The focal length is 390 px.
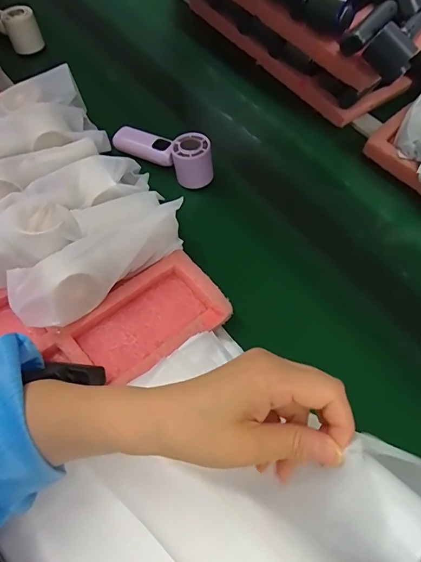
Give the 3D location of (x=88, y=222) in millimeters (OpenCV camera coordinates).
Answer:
(-136, -65, 433)

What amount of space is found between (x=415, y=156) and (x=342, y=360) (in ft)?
1.040

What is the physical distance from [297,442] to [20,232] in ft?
1.107

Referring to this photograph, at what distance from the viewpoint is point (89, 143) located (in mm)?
497

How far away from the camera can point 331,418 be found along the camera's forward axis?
0.737ft

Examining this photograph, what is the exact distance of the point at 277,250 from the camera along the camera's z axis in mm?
556

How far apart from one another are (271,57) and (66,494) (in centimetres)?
72.9

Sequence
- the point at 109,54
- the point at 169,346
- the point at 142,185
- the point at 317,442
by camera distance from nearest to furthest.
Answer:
the point at 317,442, the point at 169,346, the point at 142,185, the point at 109,54

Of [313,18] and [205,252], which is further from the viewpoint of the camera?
[313,18]

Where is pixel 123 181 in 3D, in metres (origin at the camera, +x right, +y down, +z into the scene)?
(-0.105, -0.120, 0.469)

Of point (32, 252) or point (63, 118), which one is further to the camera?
point (63, 118)

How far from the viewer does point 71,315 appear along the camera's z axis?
40.1 cm

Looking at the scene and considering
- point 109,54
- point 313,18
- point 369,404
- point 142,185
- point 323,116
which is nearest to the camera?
point 142,185

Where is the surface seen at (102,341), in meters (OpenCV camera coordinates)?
(-0.119, 0.066, 0.427)

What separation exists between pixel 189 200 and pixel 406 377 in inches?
14.97

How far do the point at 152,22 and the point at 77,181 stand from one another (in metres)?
1.030

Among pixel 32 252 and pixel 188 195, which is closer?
pixel 32 252

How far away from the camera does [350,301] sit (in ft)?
1.806

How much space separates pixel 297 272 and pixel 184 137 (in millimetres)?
246

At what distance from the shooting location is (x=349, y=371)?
1.801 feet

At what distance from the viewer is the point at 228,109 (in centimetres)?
72.0

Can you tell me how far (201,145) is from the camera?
0.527m

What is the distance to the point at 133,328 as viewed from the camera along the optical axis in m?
0.435
